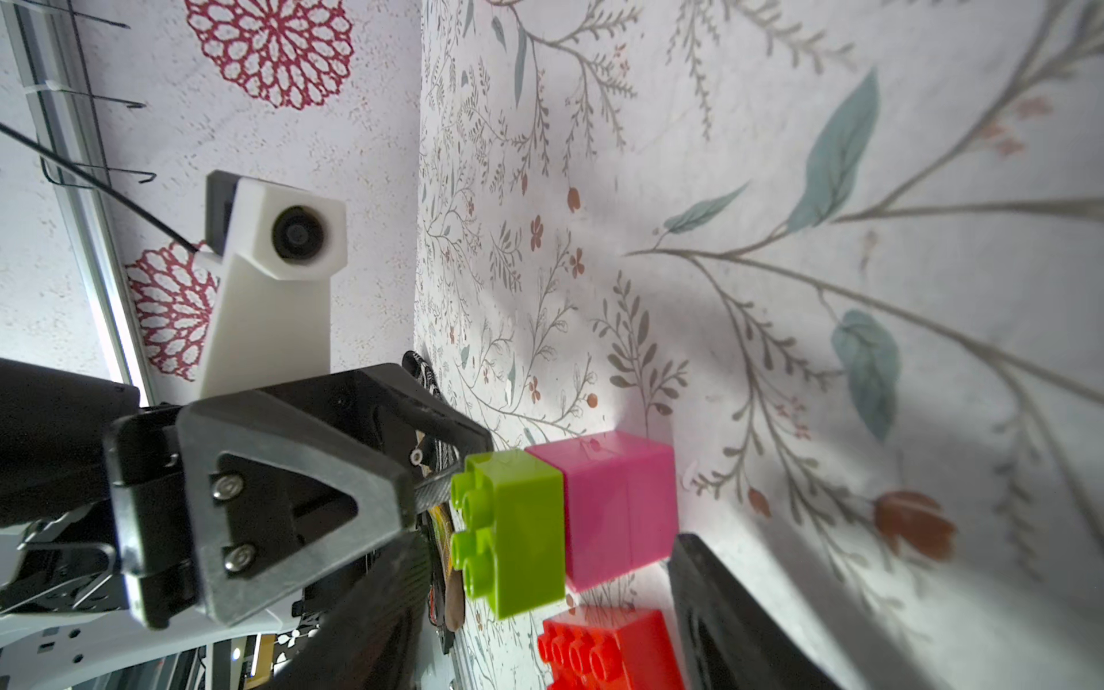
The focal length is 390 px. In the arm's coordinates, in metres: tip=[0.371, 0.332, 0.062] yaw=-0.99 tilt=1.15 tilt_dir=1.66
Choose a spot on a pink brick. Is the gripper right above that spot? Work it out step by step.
Pink brick: pixel (618, 468)
Spot straight below the gripper: (692, 516)
Error right in the image ≈ -0.007 m
Error up in the image ≈ 0.014 m
Image right, in the arm's axes = (cos(yaw), sin(yaw)) = (cos(-0.99), sin(-0.99)) = (0.549, -0.836)
Image up, in the arm's axes = (-sin(yaw), cos(yaw)) = (0.836, 0.549)
Move = error right × image right + error up × image up = -0.007 × (0.549, -0.836) + 0.014 × (0.836, 0.549) = (0.008, 0.014) m
Goal = tip + move = (0.371, 0.332) + (0.008, 0.014) = (0.379, 0.346) m
Distance to move = √(0.008² + 0.014²) = 0.016 m
Lined up (within 0.02 m)? 0.016 < 0.02, so yes
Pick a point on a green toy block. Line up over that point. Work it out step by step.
Green toy block: pixel (508, 490)
Spot straight below the gripper: (692, 516)
Error right in the image ≈ -0.009 m
Error up in the image ≈ 0.014 m
Image right, in the arm's axes = (cos(yaw), sin(yaw)) = (cos(-0.99), sin(-0.99)) = (0.549, -0.836)
Image up, in the arm's axes = (-sin(yaw), cos(yaw)) = (0.836, 0.549)
Move = error right × image right + error up × image up = -0.009 × (0.549, -0.836) + 0.014 × (0.836, 0.549) = (0.007, 0.015) m
Goal = tip + move = (0.371, 0.332) + (0.007, 0.015) = (0.378, 0.347) m
Distance to move = √(0.007² + 0.015²) = 0.017 m
Lined up before moving (within 0.02 m)? 0.017 < 0.02, so yes
